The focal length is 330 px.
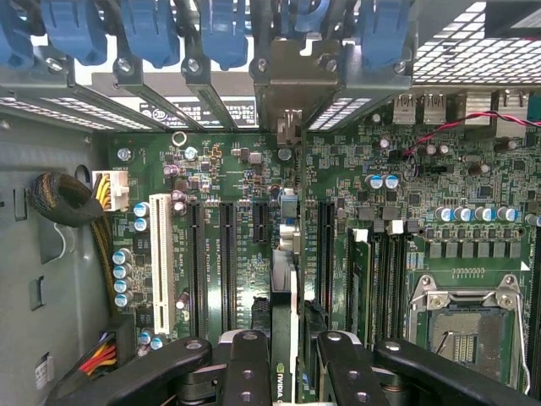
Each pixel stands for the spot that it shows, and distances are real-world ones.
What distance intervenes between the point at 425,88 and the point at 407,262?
107 millimetres

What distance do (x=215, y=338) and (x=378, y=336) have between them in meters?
0.107

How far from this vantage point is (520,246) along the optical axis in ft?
0.704

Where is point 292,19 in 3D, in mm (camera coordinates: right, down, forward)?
(6, -51, 89)

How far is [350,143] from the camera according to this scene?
0.682 ft

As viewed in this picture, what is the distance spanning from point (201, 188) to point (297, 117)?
9.0 cm

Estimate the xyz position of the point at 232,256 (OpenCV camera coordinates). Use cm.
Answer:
(-2.4, 3.2, 21.3)

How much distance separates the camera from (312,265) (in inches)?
8.38

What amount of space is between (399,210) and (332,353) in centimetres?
13.9

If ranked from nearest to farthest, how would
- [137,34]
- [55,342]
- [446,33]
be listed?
1. [137,34]
2. [446,33]
3. [55,342]

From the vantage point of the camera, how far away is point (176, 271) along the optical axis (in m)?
0.213

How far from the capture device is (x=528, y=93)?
17.8 centimetres

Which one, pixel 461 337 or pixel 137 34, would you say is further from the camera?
pixel 461 337

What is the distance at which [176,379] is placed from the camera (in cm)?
9.0

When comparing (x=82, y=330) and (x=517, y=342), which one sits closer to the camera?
(x=82, y=330)

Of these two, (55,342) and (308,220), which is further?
(308,220)

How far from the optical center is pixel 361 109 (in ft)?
0.441

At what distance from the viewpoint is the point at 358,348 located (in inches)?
3.96

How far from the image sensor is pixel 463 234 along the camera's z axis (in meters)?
0.213

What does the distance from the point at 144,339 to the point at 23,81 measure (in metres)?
0.167

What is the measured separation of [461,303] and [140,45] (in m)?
0.232

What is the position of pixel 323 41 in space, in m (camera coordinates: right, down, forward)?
(0.015, -0.046, 0.093)

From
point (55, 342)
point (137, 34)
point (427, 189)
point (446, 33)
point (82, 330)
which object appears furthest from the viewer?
point (427, 189)
